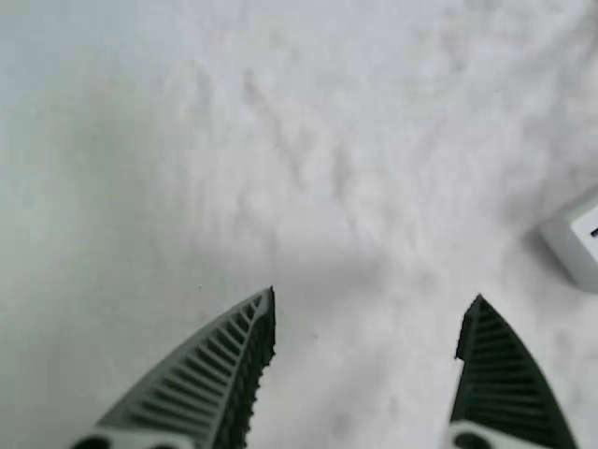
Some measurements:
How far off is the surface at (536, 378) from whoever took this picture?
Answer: 9.0 centimetres
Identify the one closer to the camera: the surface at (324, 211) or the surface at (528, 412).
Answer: the surface at (528, 412)
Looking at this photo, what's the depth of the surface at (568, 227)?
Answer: 13.4 centimetres
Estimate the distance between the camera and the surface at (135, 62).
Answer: 16.4 centimetres
